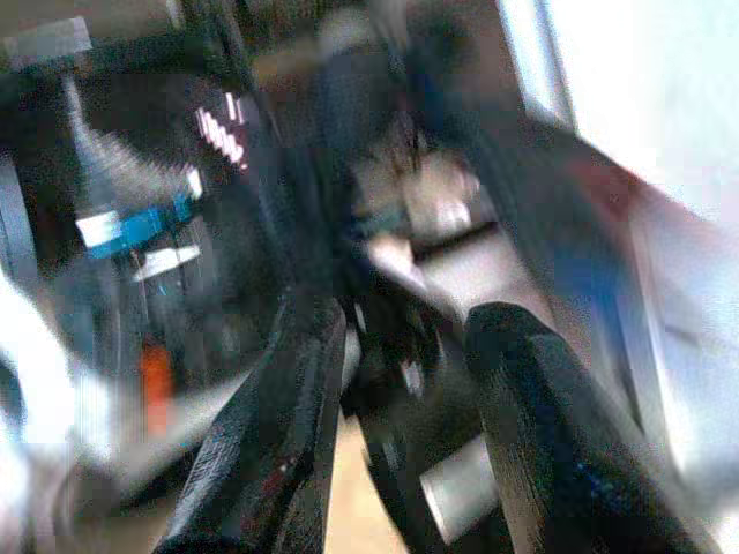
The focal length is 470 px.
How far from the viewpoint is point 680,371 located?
281mm

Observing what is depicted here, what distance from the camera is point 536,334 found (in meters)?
0.08

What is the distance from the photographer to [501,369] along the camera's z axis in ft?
0.25

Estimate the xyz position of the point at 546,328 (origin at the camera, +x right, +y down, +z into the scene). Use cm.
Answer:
(3.3, 1.1, 8.5)

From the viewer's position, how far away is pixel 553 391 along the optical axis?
66 mm

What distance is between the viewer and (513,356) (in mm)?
75

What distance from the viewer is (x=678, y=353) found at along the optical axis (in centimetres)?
27.7

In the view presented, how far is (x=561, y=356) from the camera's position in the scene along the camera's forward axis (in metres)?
0.07

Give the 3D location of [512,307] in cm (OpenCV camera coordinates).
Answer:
(2.9, 0.8, 9.4)

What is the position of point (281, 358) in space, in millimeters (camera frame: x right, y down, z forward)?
(-13, 14, 73)

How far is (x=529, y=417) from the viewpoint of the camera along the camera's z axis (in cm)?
6.5

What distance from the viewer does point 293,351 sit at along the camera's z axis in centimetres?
7.4
